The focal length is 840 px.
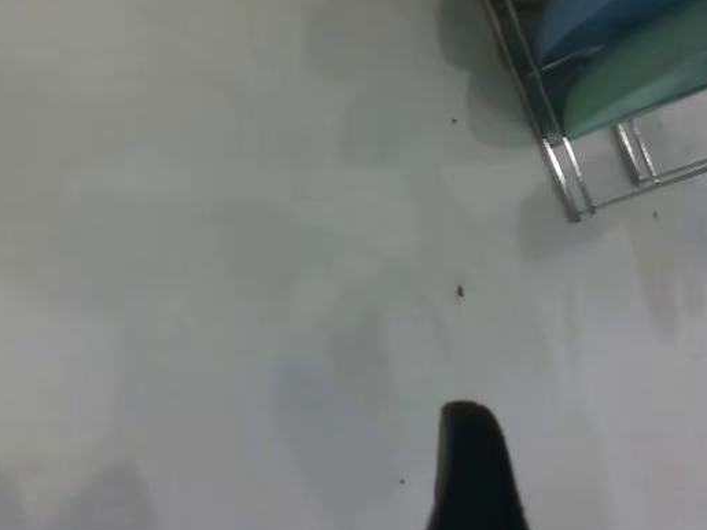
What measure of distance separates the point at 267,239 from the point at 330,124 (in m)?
0.057

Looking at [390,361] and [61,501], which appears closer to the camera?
[61,501]

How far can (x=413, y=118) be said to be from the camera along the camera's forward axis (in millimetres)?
350

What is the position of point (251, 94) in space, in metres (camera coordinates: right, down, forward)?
(-0.036, -0.060, 0.297)

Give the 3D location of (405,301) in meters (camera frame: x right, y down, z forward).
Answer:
(0.020, 0.014, 0.328)

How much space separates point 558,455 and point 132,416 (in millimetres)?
203

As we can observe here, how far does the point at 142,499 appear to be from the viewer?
9.60 inches

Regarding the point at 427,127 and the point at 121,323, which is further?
the point at 427,127

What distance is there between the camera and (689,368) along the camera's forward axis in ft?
1.503

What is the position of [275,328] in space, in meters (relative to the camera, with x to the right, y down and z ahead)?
(-0.027, 0.022, 0.285)

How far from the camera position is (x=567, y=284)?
15.76 inches

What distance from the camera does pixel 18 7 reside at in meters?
0.246

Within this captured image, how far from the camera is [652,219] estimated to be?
1.514ft

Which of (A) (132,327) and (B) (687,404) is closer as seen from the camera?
(A) (132,327)

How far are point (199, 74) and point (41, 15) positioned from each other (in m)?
0.053

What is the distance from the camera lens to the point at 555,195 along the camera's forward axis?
0.409 metres

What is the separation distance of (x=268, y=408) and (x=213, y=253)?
0.179 feet

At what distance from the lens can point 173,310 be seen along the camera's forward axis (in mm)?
261

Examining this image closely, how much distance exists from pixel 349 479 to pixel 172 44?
0.526 ft

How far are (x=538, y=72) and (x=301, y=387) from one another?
0.208 metres

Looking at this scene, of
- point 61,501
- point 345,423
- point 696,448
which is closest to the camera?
point 61,501

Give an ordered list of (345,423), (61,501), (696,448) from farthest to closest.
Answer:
(696,448)
(345,423)
(61,501)

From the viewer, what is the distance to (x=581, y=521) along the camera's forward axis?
37.6 cm
